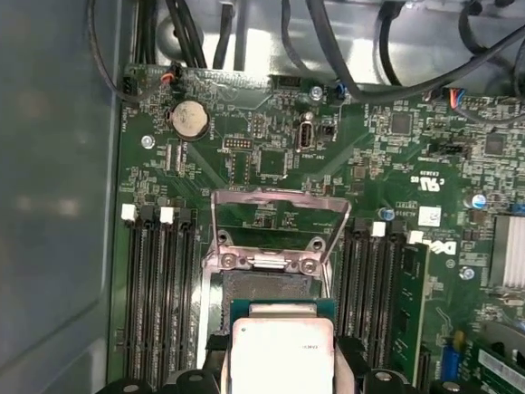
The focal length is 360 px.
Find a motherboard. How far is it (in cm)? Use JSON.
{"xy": [424, 179], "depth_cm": 21.4}
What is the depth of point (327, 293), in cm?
20.4
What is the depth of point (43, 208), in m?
0.138
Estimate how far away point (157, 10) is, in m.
0.219
